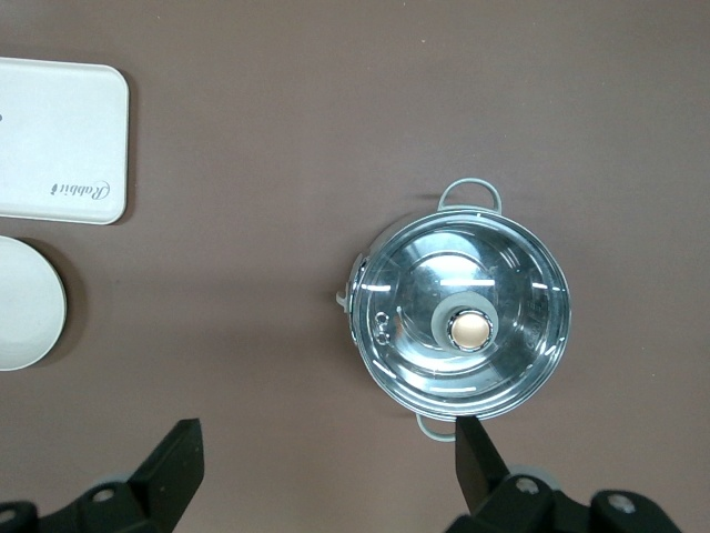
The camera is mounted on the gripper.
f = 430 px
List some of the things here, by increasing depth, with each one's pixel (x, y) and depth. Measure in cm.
1. silver pot: [454, 312]; 43.2 cm
2. white rectangular box: [63, 126]; 60.9 cm
3. white round plate: [32, 295]; 63.1 cm

